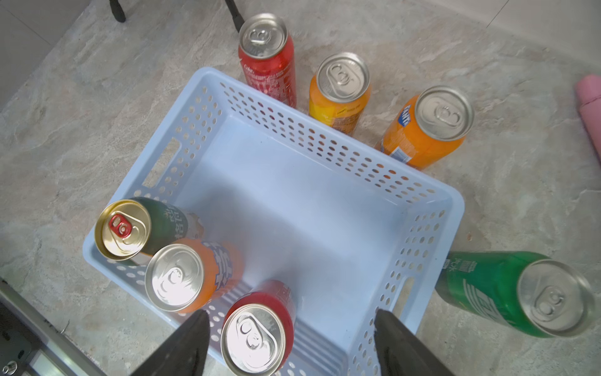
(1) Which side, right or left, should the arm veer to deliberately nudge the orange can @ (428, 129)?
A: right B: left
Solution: A
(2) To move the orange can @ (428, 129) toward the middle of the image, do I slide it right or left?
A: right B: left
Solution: B
